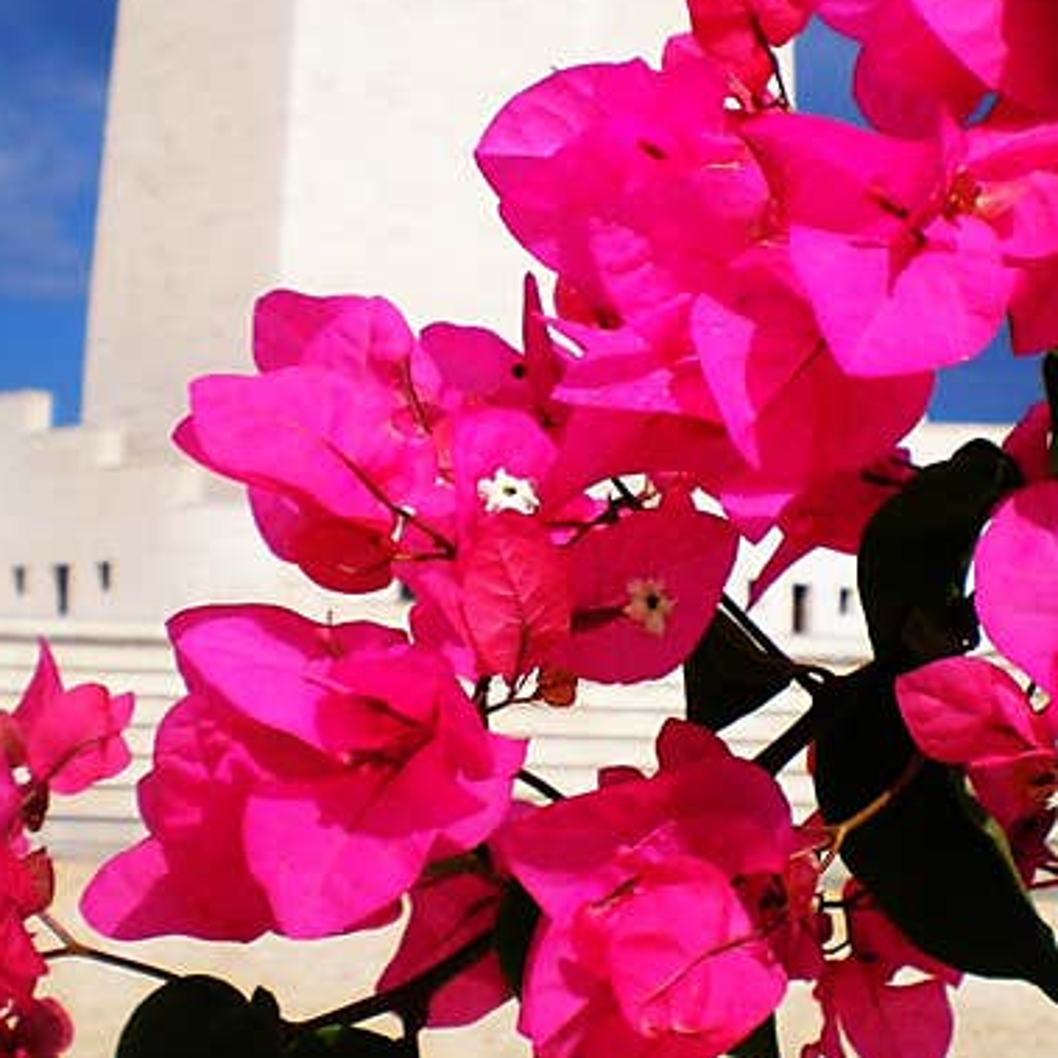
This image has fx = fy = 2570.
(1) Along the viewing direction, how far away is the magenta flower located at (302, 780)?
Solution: About 349 mm.
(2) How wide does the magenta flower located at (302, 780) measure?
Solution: Somewhere near 58 mm.
